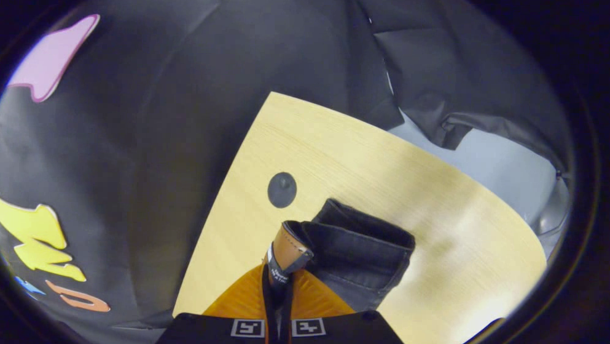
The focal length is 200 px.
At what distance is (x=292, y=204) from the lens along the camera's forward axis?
0.281 metres

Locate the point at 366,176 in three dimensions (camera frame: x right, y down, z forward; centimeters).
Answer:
(7.4, 0.5, 22.8)

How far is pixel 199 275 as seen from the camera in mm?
411

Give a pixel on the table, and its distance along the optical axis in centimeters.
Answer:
(348, 146), 24.9 centimeters

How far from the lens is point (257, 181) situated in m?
0.333

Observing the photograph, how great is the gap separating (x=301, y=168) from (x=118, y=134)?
0.306 metres

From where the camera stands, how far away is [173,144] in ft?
0.940

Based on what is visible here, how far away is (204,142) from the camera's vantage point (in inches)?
13.14

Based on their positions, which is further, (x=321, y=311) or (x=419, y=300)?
(x=419, y=300)

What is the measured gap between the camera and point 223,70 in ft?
0.922

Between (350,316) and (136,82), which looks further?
(136,82)

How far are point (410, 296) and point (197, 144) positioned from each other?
1.395ft

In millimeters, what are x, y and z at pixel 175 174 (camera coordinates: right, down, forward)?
(-243, 2, 314)

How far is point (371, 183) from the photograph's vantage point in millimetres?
222

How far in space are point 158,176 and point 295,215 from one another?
0.262 meters

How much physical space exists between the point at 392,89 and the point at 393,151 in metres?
0.635

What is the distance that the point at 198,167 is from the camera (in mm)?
349

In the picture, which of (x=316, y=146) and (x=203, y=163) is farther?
(x=203, y=163)
